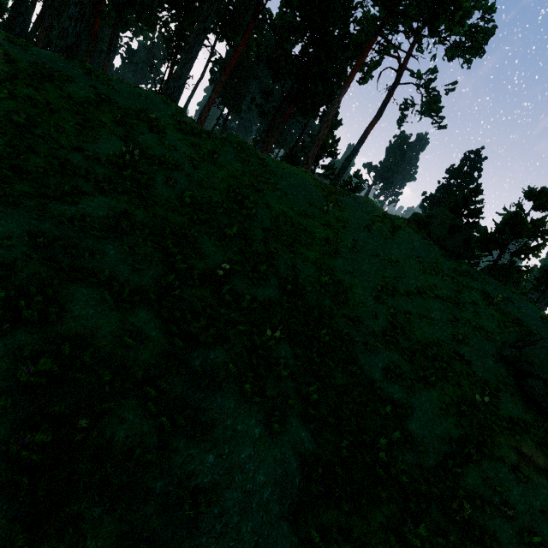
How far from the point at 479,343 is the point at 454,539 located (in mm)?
8348

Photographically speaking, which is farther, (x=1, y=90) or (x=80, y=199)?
(x=1, y=90)

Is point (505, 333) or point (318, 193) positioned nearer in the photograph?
point (505, 333)

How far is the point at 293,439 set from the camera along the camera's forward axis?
651cm

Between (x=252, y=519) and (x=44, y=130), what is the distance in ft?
46.7

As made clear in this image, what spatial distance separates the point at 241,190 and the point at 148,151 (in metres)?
4.61

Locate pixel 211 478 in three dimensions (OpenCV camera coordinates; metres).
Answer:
(-1.19, 3.92, 5.26)

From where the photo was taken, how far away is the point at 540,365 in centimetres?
1166

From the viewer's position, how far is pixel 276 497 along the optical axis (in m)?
5.53

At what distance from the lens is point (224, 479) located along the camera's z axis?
17.4 ft

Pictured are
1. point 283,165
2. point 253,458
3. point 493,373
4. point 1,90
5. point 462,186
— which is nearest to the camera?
point 253,458

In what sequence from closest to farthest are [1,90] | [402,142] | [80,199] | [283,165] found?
1. [80,199]
2. [1,90]
3. [283,165]
4. [402,142]

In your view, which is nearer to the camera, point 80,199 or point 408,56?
point 80,199

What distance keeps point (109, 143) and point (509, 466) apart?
19300 millimetres

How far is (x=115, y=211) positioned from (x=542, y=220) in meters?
32.5

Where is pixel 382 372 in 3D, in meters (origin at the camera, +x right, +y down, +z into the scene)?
(4.14, 3.78, 10.48)

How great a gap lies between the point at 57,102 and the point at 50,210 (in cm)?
732

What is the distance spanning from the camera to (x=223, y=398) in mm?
6223

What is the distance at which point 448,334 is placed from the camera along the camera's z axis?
13.0 meters

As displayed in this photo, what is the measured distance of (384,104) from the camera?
48.7 meters

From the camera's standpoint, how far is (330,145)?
1842 inches

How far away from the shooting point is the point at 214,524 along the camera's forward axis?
4.88 metres

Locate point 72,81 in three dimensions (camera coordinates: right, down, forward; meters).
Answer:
(-9.62, -9.17, 13.07)
